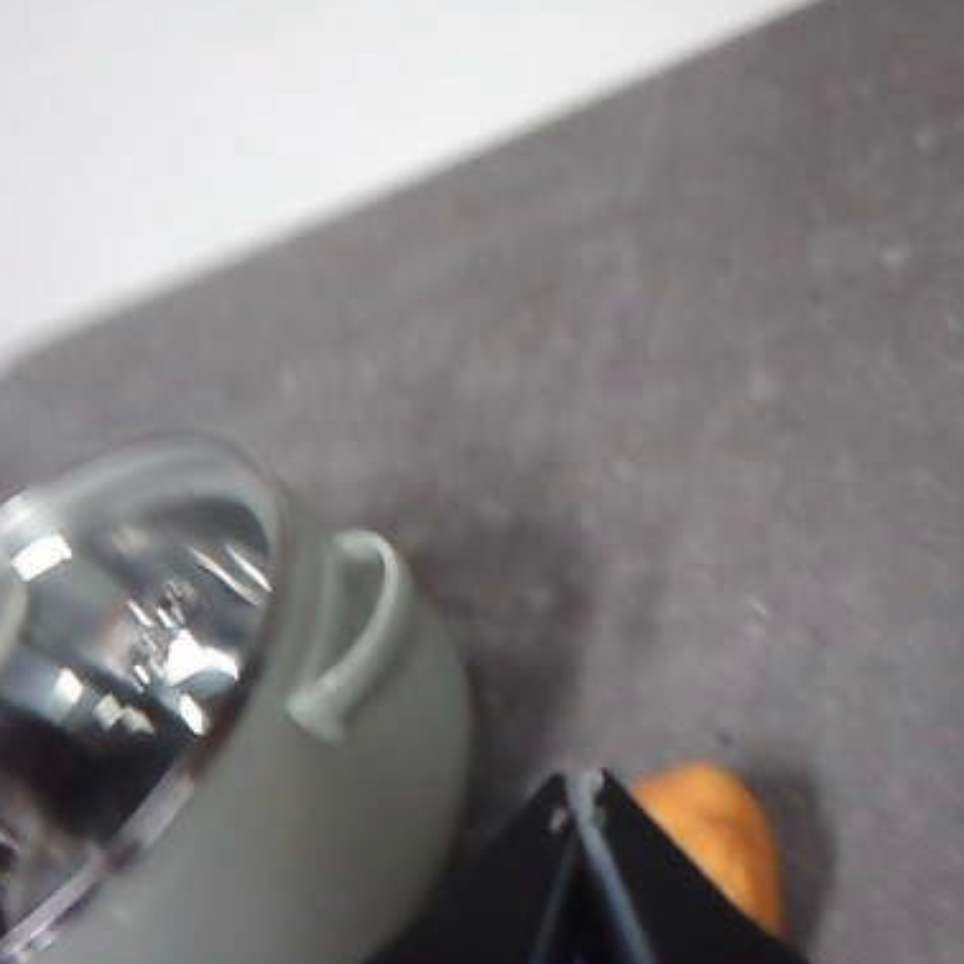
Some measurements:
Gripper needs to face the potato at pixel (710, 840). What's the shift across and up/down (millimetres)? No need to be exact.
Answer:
right 39 millimeters / down 123 millimeters
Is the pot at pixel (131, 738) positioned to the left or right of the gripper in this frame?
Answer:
left
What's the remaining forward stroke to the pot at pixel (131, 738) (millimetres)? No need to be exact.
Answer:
324 millimeters
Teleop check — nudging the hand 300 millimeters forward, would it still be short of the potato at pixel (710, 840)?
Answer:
nope
